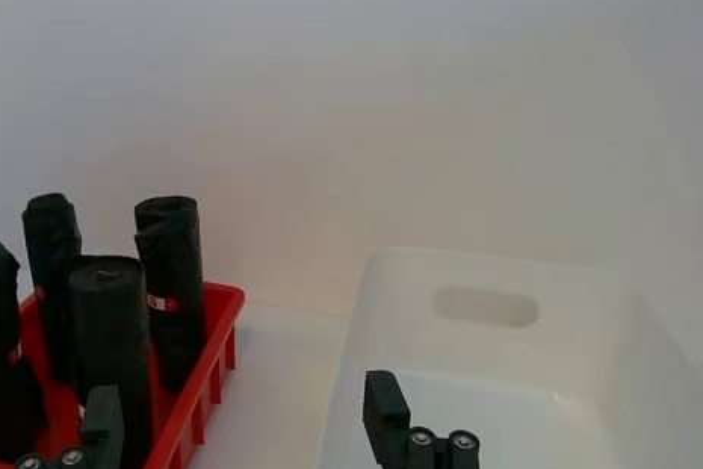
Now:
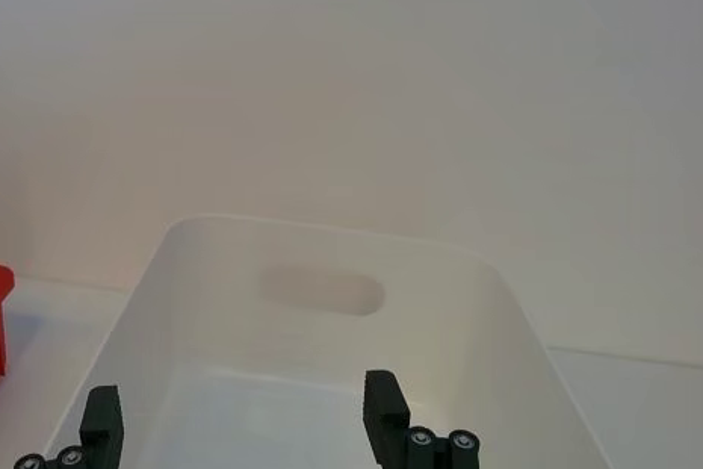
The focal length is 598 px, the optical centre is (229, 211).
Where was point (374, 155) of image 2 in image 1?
[522, 199]
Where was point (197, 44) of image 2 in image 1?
[376, 118]
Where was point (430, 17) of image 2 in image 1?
[567, 90]
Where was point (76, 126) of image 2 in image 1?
[278, 181]
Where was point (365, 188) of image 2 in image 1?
[515, 226]
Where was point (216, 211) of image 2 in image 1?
[389, 246]
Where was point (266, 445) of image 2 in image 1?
[445, 426]
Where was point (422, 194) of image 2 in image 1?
[565, 230]
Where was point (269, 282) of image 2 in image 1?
[441, 300]
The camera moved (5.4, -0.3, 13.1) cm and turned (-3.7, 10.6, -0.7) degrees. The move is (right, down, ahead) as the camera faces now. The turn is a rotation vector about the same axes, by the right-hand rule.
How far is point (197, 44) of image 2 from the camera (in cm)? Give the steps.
In image 1: (376, 118)
Lens distortion: small
Without the rotation = (376, 118) rotated by (3.7, -10.6, 0.7) degrees = (265, 82)
Parallax in x = 265 - 197 = 68 px
Pixels from centre = 265 - 229 = 36 px
Depth = (focal length × move right - pixels from centre × move ahead) / parallax = (598 × 5.4 - 36 × 13.1) / 68 = (3229.2 - 471.6) / 68 = 2757.6 / 68 = 40.6 cm
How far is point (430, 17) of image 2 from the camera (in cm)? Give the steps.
In image 1: (567, 90)
Lens distortion: small
Without the rotation = (567, 90) rotated by (3.7, -10.6, 0.7) degrees = (439, 64)
Parallax in y = 64 - 17 = 47 px
Pixels from centre = 64 - 211 = -147 px
Depth = (focal length × move down - pixels from centre × move ahead) / parallax = (598 × (-0.3) - (-147) × 13.1) / 47 = (-179.4 - (-1925.7)) / 47 = 1746.3 / 47 = 37.2 cm
